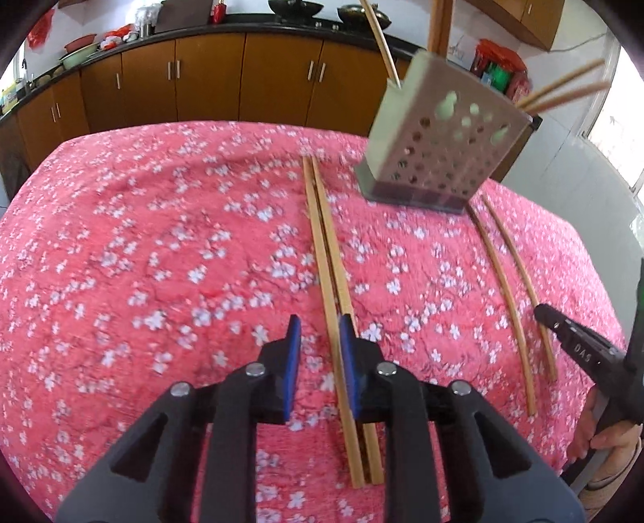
| farthest of the perforated grey utensil holder near [435, 160] and the red flowered tablecloth near [160, 262] | The perforated grey utensil holder |
| farther item, the spot at [230, 112] vs the spot at [349, 328] | The spot at [230, 112] |
| the red flowered tablecloth near [160, 262] to the perforated grey utensil holder near [435, 160] straight line | 22.9 cm |
| distance from the spot at [349, 328] to the spot at [230, 112] | 141.3 cm |
| more remote of the spot at [199, 145] and the spot at [401, 317] | The spot at [199, 145] |
| the spot at [338, 199] → the spot at [387, 87] length | 11.1 cm |
| the spot at [387, 87] distance from lens | 16.6 cm |
| dist the spot at [199, 145] to the spot at [313, 272] | 19.5 cm |
